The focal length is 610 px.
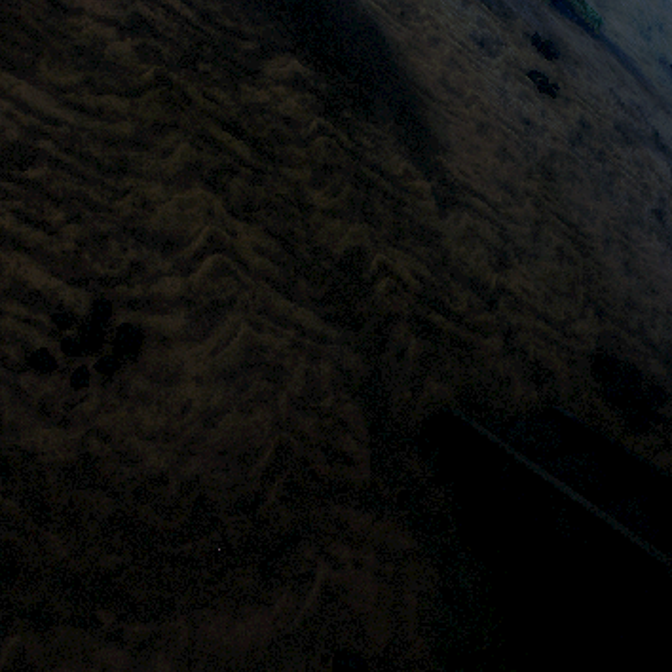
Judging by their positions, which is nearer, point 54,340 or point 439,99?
point 54,340

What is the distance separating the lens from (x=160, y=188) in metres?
3.68

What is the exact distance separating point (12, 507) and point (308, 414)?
1.67 meters

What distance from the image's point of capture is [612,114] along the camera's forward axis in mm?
10843

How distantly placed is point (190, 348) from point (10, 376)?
93 centimetres

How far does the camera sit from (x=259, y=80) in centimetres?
509

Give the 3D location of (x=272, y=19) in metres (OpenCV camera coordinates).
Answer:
(-0.61, -2.71, 5.86)

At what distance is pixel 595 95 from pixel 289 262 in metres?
8.78

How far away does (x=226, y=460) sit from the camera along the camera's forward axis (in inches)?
114

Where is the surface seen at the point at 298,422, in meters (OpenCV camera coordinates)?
(-0.21, 0.49, 3.30)

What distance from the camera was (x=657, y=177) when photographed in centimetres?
1045

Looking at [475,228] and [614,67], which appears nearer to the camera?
[475,228]

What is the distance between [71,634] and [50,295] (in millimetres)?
1572

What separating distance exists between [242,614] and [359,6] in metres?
6.69

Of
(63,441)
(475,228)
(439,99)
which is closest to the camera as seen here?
(63,441)

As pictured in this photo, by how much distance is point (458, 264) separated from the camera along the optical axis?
5360 millimetres

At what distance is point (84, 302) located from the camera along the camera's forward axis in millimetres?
2909

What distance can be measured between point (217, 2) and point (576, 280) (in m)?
4.17

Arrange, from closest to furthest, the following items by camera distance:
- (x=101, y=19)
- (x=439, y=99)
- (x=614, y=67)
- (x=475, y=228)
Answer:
(x=101, y=19)
(x=475, y=228)
(x=439, y=99)
(x=614, y=67)

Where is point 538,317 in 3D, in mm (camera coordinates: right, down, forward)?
(1737, -102, 5682)

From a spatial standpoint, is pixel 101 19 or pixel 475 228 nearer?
pixel 101 19

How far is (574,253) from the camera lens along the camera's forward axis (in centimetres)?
690

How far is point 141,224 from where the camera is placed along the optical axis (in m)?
3.48
